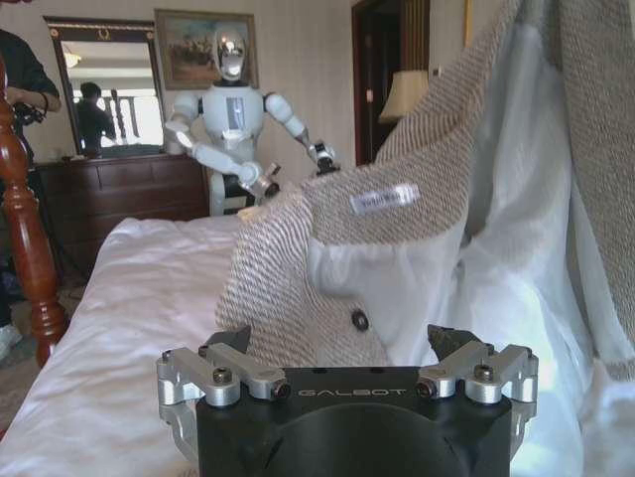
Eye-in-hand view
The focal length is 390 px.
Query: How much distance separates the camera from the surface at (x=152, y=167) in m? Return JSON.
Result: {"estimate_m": 2.96}
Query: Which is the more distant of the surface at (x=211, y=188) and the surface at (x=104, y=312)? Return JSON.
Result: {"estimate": "surface at (x=211, y=188)"}
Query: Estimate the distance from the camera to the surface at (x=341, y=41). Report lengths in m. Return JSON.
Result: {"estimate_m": 3.76}
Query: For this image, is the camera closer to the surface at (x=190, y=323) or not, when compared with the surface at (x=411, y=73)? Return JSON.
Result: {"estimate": true}
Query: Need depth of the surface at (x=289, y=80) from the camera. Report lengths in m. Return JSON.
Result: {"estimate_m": 3.66}
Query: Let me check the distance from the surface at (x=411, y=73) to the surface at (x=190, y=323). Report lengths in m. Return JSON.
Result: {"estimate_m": 2.45}
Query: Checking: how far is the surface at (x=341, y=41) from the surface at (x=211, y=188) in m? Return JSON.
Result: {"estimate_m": 2.55}
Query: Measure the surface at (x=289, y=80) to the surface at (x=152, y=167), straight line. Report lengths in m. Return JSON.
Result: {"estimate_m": 1.54}
